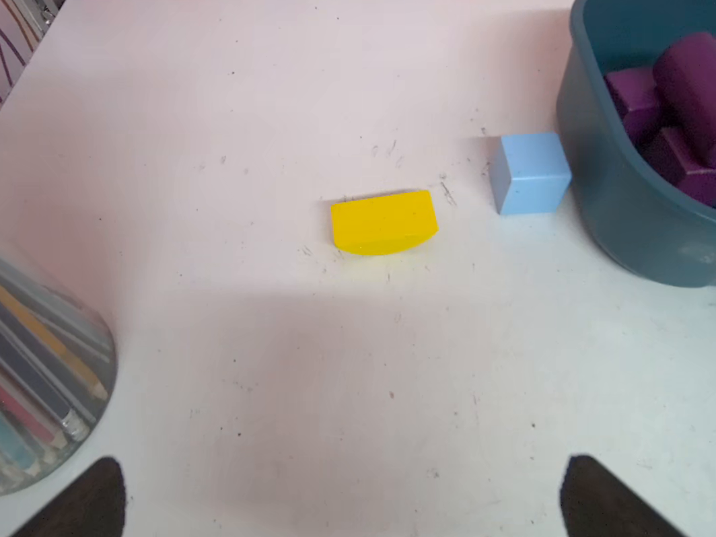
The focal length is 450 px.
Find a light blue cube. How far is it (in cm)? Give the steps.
Position in the image: (531, 167)
Edges: (527, 134), (533, 213)
Span in the image = √((533 − 527)² + (213 − 134)²) = 79 px
True span ≈ 3.9 cm
Depth = focal length × true span / span in the image = 450 × 3.9 / 79 = 22.2 cm
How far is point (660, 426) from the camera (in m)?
0.188
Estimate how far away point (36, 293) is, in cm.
18.0
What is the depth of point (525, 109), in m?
0.287
